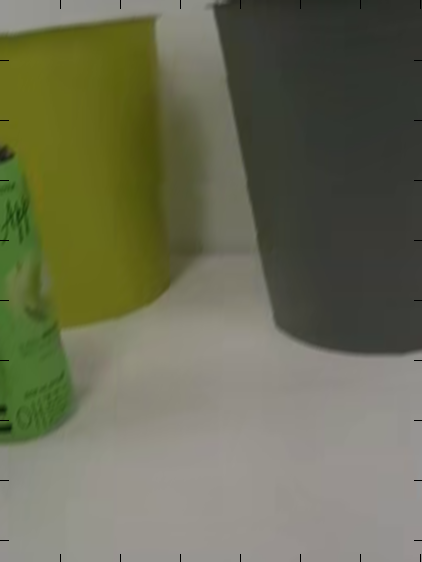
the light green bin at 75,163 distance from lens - 47.5 centimetres
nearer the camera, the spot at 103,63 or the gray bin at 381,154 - the gray bin at 381,154
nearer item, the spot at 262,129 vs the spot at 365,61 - the spot at 365,61
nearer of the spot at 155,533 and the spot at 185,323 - the spot at 155,533
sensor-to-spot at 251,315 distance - 51.6 centimetres
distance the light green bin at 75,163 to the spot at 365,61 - 22.3 centimetres
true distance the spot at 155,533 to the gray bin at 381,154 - 24.0 centimetres
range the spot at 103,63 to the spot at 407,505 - 34.4 centimetres
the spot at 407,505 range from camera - 30.0 centimetres
